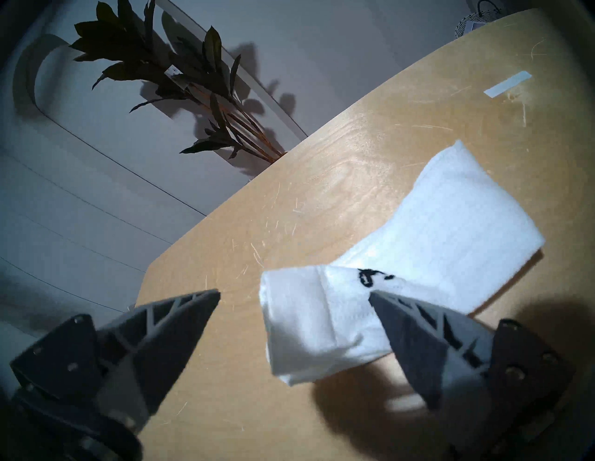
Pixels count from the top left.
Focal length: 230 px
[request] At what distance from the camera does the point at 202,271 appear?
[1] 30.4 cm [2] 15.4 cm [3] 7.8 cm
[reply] 1
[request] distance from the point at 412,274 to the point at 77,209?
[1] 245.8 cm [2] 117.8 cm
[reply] 1
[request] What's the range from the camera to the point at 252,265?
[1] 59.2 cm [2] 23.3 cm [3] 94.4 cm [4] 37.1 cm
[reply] 2
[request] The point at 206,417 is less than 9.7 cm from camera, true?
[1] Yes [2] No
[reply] 2
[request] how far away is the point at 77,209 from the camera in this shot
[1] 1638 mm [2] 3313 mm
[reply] 1
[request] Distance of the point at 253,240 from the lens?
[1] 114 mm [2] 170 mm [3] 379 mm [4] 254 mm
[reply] 4
